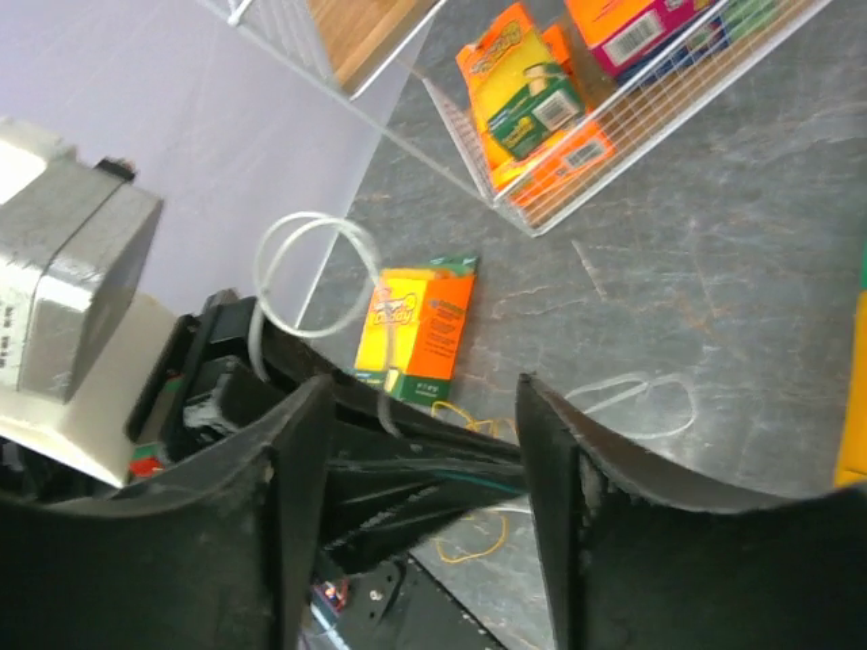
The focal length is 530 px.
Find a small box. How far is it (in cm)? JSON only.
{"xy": [423, 301], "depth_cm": 48.9}
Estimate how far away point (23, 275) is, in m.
0.10
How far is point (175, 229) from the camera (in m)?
0.65
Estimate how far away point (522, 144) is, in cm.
44.8
